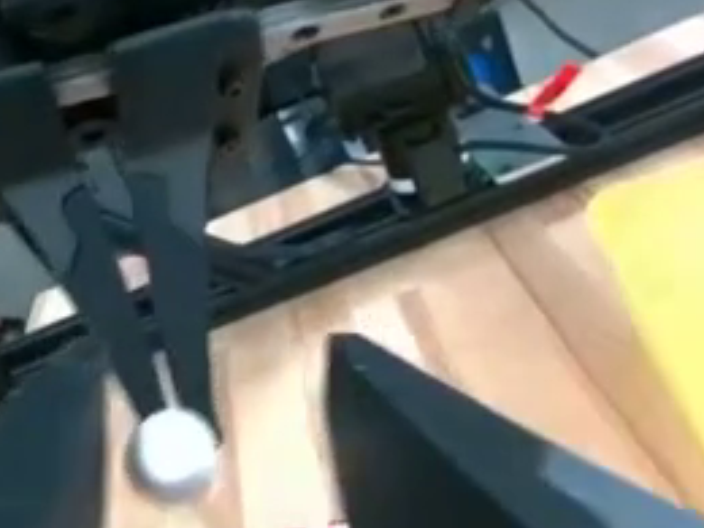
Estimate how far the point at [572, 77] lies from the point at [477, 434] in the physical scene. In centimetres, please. 66.4
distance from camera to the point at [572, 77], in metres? 0.711
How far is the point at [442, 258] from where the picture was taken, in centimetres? 61.3
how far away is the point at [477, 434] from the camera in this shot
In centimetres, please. 8.4
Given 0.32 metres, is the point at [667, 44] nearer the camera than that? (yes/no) no
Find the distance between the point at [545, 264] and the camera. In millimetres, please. 567
